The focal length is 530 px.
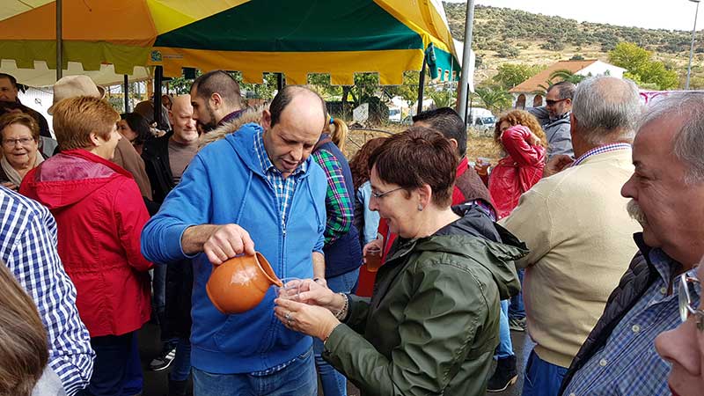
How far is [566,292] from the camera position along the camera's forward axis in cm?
214

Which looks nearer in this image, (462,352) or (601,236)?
(462,352)

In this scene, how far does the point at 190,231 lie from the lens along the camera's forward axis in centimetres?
176

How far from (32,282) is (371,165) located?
1.04m

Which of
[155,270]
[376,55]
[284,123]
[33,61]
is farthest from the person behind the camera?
[33,61]

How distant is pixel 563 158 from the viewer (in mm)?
2814

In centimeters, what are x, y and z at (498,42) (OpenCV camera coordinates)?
(2099, -2225, 7644)

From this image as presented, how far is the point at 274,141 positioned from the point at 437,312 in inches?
34.9

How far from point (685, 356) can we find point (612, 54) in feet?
221

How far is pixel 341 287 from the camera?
11.0 ft

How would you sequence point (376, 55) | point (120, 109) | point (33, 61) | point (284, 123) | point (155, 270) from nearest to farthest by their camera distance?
point (284, 123) < point (155, 270) < point (376, 55) < point (33, 61) < point (120, 109)

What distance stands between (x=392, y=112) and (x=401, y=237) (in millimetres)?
30280

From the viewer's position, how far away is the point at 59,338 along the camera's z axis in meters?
1.33

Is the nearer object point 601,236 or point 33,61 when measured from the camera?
point 601,236

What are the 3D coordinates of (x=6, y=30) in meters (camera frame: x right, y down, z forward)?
(-4.62, -2.24, 7.14)

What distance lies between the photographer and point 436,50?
570 centimetres

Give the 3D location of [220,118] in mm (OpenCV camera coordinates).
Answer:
(-844, -511, 3424)

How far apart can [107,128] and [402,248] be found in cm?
177

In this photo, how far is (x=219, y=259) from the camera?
165cm

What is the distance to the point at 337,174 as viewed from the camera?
3066 millimetres

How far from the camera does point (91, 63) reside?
6.70 meters

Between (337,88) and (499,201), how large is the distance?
106 feet
